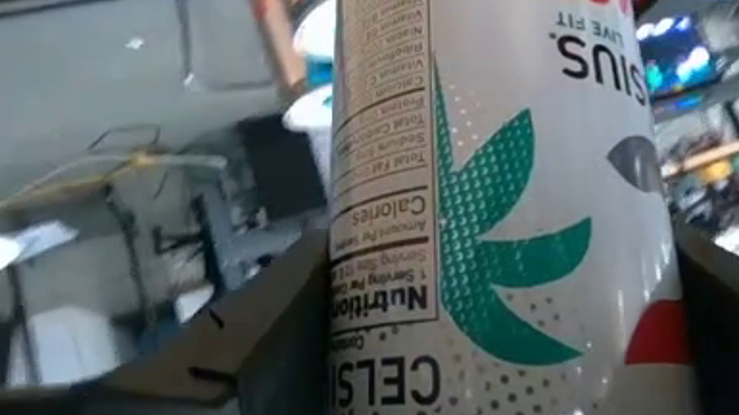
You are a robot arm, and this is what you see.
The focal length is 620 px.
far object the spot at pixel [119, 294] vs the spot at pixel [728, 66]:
The spot at pixel [119, 294].
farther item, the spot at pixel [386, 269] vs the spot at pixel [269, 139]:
The spot at pixel [269, 139].
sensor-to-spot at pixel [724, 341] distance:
8 cm.
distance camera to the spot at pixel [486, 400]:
7 cm.
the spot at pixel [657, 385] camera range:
7 cm.
